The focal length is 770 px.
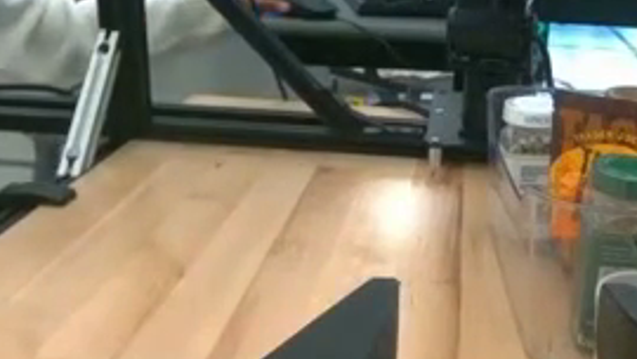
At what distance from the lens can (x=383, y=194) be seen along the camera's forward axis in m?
0.664

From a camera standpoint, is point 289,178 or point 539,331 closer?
point 539,331

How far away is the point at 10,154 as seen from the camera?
88.0cm

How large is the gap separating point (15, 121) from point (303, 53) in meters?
0.424

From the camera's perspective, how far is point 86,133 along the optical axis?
2.395 feet

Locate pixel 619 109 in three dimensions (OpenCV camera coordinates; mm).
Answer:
(198, -46, 481)

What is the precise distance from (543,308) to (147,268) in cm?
26.4

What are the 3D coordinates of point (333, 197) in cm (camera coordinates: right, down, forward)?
(1.6, 1.5, 65.8)

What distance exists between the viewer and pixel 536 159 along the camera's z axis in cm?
52.4

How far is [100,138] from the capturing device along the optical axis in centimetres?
78.1

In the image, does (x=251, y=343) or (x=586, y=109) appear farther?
(x=586, y=109)

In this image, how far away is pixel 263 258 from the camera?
55.2 centimetres

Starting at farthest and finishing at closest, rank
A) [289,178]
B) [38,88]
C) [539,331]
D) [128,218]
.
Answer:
[38,88] > [289,178] > [128,218] > [539,331]

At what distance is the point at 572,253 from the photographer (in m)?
0.425

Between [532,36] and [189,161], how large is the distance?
338mm

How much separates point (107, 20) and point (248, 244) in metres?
0.312

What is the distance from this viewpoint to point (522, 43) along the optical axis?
0.686 metres

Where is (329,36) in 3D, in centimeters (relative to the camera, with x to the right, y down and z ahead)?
(2.0, -20.2, 109.8)

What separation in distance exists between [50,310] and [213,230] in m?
0.142

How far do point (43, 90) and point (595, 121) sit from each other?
1.998 ft

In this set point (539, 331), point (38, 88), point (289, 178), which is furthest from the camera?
point (38, 88)

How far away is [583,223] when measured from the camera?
1.353 ft

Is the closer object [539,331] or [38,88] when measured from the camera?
[539,331]
